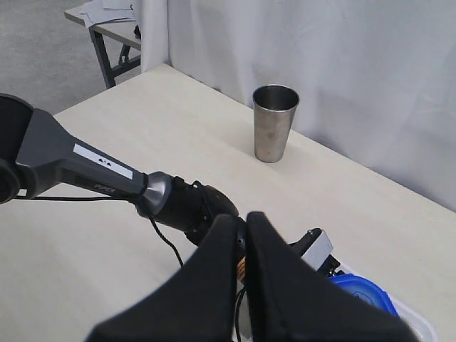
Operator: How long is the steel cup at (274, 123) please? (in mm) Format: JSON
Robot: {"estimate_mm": 158}
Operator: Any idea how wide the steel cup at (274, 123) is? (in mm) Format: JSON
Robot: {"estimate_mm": 73}
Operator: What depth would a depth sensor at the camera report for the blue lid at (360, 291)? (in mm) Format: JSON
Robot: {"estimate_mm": 357}
